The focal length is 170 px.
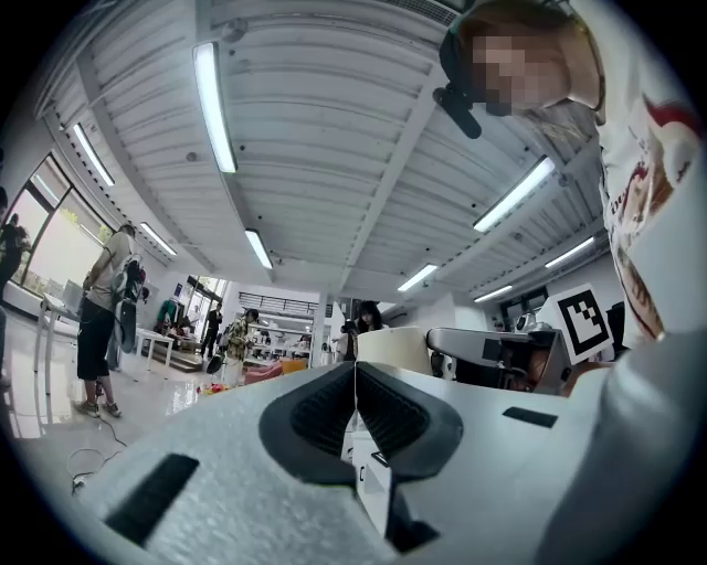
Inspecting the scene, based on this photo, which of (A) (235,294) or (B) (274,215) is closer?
(B) (274,215)

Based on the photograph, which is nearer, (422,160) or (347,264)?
(422,160)

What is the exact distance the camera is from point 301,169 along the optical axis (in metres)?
1.715

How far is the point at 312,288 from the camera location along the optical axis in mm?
4786

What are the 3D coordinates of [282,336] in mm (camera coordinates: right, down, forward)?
(-1778, 1352, 3876)

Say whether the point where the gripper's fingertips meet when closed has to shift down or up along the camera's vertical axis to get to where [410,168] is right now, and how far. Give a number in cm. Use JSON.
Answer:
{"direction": "up", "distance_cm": 135.4}

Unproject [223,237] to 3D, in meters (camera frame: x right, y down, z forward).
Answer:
(-2.679, -0.911, 2.890)

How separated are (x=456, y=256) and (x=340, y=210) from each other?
99.76 inches

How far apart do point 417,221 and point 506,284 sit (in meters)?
3.665

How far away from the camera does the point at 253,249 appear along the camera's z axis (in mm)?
3314

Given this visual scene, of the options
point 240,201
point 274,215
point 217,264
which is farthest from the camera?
point 217,264

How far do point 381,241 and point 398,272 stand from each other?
4.097ft

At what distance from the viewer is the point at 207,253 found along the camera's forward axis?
3446mm

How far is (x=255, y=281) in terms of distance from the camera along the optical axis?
15.020ft

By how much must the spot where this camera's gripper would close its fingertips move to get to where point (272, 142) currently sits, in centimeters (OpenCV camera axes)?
(-88.2, -155.1, 127.7)

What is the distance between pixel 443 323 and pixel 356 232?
12.913 ft

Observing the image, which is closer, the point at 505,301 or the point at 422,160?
the point at 422,160

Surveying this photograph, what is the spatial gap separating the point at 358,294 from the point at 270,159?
400.3 centimetres

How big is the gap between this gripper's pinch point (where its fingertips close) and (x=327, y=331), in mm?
7245

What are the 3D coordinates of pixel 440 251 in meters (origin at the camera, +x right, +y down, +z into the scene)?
(1.692, -0.606, 3.043)

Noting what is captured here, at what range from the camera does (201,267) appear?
3.772 m

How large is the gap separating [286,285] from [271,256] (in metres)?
1.378

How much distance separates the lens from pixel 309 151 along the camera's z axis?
1516 millimetres

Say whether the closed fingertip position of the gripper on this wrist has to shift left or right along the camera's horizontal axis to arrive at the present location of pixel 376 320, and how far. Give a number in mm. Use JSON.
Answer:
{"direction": "right", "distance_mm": 241}

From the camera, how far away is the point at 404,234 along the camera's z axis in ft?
8.873

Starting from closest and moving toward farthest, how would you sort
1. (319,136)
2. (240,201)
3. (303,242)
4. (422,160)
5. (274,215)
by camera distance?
(319,136)
(422,160)
(240,201)
(274,215)
(303,242)

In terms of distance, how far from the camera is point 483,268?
349.7cm
